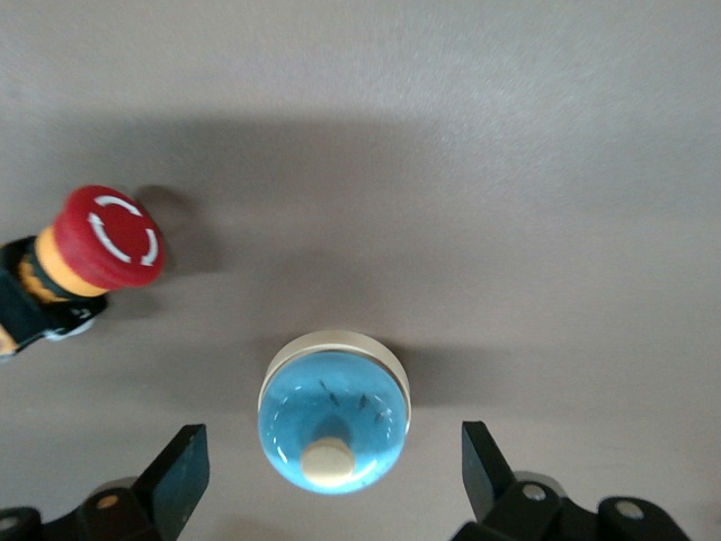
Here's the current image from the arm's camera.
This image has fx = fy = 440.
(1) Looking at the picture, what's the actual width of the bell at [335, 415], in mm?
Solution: 58 millimeters
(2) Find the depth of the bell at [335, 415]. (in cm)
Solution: 15.5 centimeters
